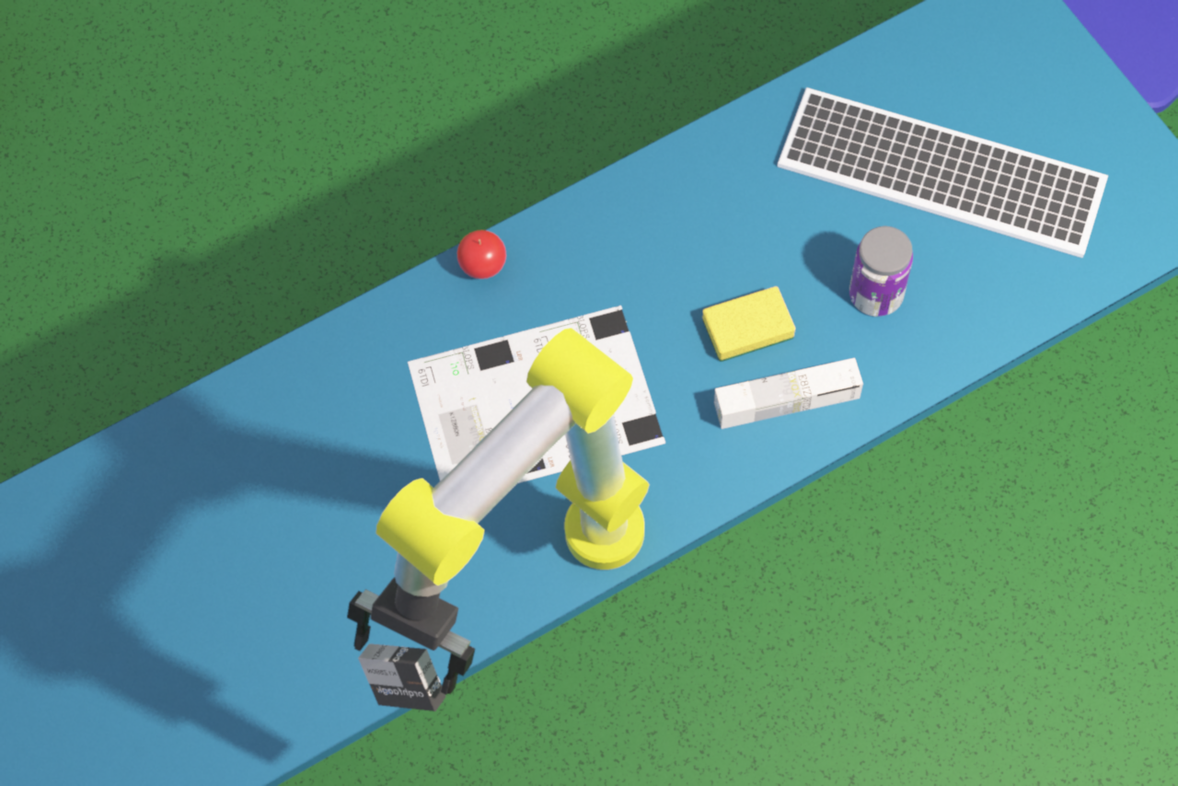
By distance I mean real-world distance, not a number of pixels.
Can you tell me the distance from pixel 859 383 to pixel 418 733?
1.01 m

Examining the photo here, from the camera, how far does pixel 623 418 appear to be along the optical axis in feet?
9.03

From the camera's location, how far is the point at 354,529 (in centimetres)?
269.8

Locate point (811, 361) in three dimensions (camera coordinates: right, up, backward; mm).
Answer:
(296, 42, -2780)

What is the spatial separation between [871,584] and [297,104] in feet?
4.43

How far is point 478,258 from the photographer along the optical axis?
2.79m

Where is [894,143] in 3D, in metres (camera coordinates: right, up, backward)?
(0.424, 0.347, -2.896)

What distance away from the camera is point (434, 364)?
279.3 centimetres

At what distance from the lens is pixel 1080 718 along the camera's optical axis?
327.4cm

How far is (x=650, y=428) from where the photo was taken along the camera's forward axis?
2.75 m

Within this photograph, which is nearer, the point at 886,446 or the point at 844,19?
the point at 886,446

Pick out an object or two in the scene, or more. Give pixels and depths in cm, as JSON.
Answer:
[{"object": "keyboard", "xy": [943, 172], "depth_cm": 287.4}, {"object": "sponge", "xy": [748, 324], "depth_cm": 277.2}]

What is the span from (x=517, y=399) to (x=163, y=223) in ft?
3.83

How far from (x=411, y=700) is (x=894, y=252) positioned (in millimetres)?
865

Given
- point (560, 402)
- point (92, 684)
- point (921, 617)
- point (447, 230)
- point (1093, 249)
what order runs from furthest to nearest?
point (447, 230), point (921, 617), point (1093, 249), point (92, 684), point (560, 402)

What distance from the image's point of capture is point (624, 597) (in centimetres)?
337.5

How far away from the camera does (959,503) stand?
3.43 m

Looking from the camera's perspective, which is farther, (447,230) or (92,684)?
(447,230)
